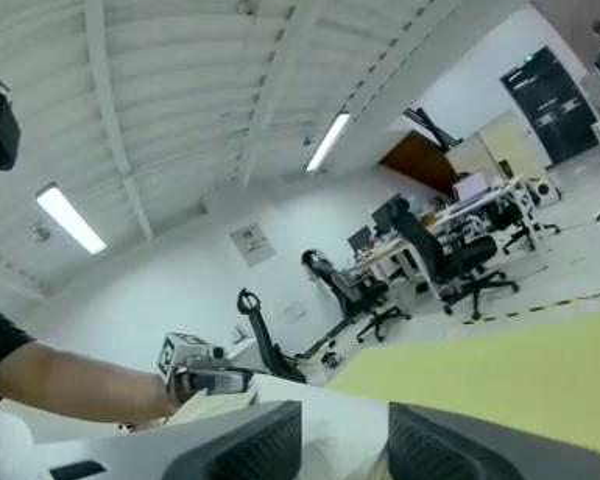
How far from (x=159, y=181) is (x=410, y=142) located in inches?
203.69

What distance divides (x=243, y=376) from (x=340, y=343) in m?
2.990

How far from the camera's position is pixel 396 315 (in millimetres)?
2413

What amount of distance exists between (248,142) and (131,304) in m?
2.617

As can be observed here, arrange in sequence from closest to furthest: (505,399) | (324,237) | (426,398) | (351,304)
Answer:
(505,399) → (426,398) → (351,304) → (324,237)

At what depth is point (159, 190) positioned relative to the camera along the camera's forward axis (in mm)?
2969

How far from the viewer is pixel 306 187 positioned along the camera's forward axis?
4.538m

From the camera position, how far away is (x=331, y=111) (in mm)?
3490

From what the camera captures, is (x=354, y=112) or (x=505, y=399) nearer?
(x=505, y=399)

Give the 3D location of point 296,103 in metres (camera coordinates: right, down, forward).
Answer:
(-0.078, -1.781, 2.985)

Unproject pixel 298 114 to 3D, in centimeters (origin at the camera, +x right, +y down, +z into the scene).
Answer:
(-5.6, -175.0, 322.0)

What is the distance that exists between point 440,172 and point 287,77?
4895 mm

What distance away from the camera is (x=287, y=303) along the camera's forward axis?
3.443m

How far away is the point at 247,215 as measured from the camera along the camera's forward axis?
383.3cm

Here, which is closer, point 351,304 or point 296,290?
point 351,304

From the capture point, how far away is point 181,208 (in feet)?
11.951

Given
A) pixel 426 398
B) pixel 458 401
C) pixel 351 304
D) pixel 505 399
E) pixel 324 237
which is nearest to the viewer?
pixel 505 399

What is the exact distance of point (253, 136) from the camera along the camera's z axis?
2.976 meters

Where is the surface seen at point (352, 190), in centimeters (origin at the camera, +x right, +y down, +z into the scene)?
(109.9, -106.4, 495.3)

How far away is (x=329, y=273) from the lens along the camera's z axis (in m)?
2.527

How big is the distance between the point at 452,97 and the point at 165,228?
7412mm

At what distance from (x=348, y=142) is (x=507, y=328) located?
409.2cm

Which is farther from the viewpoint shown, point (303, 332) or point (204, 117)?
point (303, 332)
